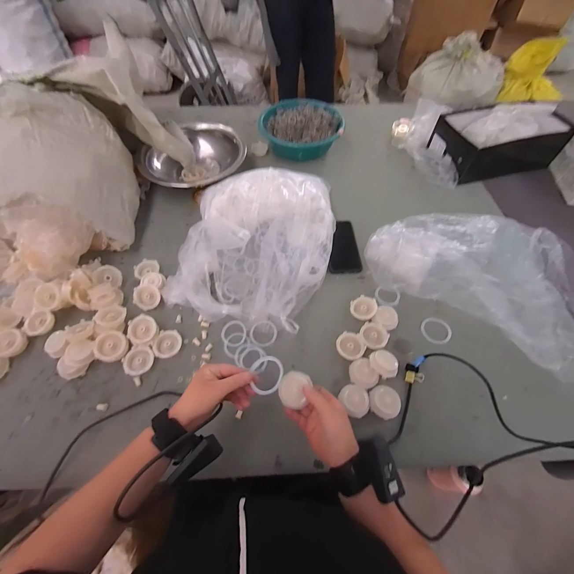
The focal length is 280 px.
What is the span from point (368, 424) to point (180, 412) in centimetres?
31.3

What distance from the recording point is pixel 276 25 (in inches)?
61.43

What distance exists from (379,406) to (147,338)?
17.91 inches

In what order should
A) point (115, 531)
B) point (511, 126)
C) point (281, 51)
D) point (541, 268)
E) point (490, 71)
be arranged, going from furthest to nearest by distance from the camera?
point (281, 51)
point (490, 71)
point (511, 126)
point (541, 268)
point (115, 531)

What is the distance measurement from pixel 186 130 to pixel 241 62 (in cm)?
192.4

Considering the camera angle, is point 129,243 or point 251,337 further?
point 129,243

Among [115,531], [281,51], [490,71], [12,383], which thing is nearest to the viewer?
[115,531]

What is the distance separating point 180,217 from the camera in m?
0.746

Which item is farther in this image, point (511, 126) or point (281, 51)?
point (281, 51)

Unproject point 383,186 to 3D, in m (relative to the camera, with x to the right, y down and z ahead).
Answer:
(0.291, -0.303, 0.844)

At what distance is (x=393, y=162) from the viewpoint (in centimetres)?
90.5

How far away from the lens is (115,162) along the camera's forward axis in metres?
0.690

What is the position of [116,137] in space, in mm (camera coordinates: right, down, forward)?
(-440, -384, 723)

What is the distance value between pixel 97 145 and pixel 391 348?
0.830 meters

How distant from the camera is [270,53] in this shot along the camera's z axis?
169.3 centimetres

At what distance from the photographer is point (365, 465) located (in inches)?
14.08

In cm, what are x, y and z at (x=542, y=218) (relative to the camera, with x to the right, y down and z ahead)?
(74.3, -20.0, 81.5)

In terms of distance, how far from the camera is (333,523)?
1.372 ft

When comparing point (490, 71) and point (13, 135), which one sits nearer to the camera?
point (13, 135)

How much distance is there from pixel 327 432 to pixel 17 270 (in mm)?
732

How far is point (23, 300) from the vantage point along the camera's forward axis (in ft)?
1.866

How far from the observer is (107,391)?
20.31 inches

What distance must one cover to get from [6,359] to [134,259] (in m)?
0.299
